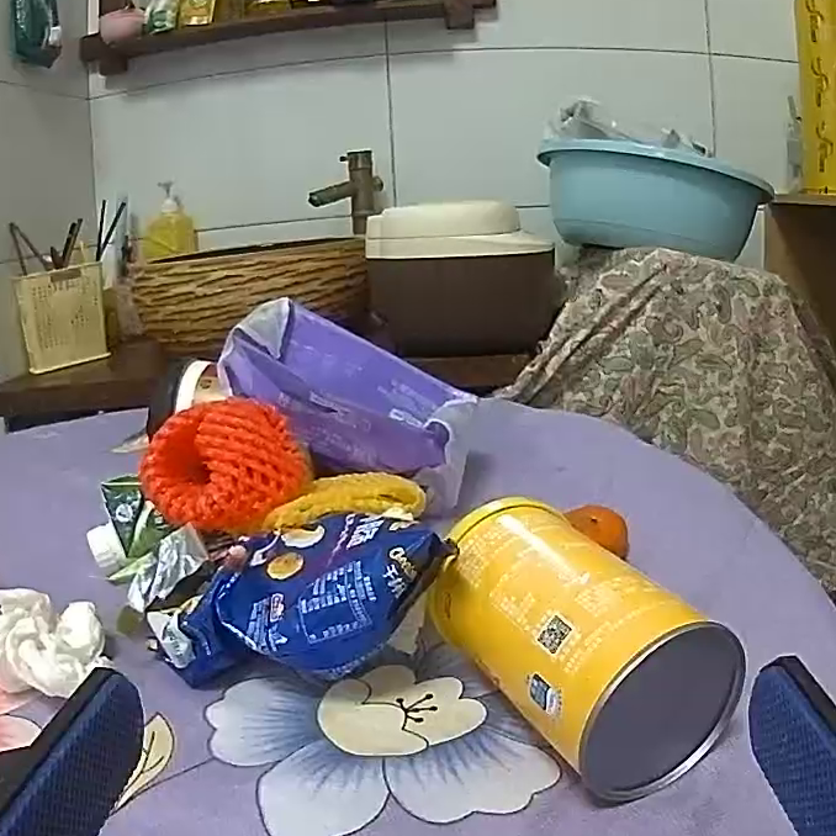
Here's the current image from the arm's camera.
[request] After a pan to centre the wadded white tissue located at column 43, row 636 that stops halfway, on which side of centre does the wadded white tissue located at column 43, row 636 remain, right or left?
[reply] left
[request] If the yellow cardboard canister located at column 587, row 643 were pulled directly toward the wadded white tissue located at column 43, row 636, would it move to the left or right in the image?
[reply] left
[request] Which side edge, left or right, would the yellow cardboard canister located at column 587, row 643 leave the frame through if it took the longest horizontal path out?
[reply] left
